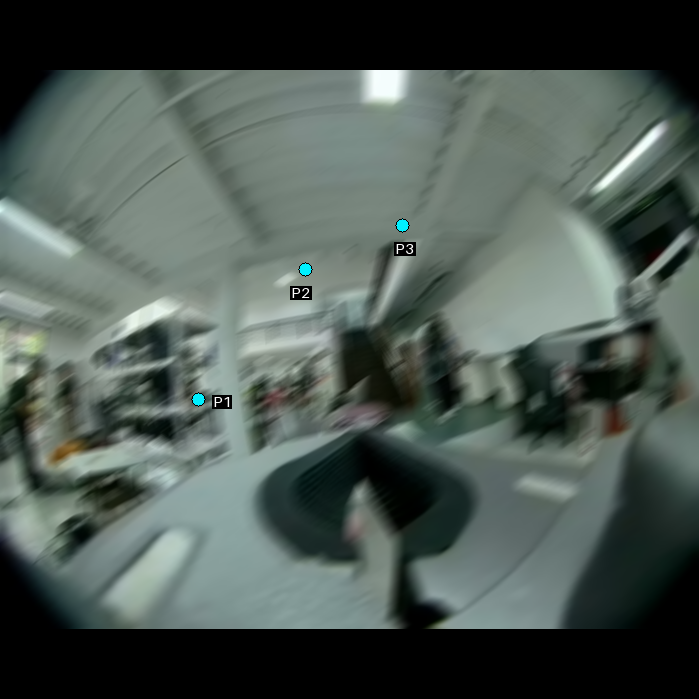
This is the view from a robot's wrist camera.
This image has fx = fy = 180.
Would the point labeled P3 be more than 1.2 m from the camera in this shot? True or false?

true

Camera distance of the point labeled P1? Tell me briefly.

Somewhere near 1.58 m.

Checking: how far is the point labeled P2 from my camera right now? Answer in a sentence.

Its depth is about 6.92 m.

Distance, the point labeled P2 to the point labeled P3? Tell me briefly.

Just about 6.03 m.

